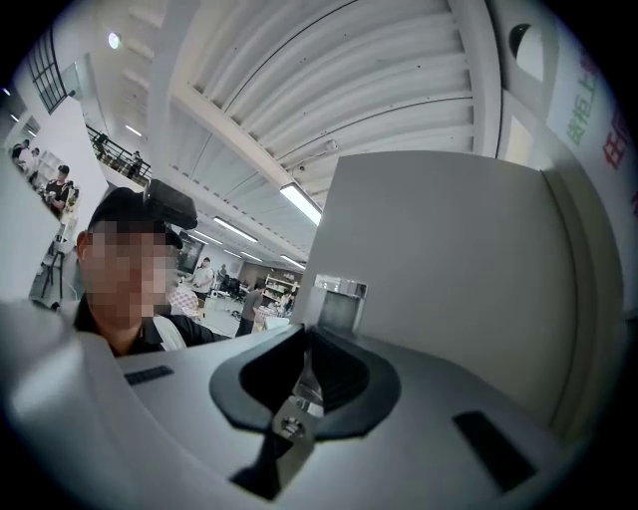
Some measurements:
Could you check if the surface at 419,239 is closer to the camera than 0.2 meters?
Yes
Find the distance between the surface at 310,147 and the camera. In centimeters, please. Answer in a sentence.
Along the camera's viewing axis, the surface at 310,147 is 124.7 centimeters out.
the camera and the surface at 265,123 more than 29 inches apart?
Yes
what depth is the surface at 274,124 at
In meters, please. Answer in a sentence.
The surface at 274,124 appears at a camera distance of 1.066 meters.
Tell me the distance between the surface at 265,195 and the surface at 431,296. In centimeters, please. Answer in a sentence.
From the surface at 265,195 to the surface at 431,296 it is 252.0 centimeters.
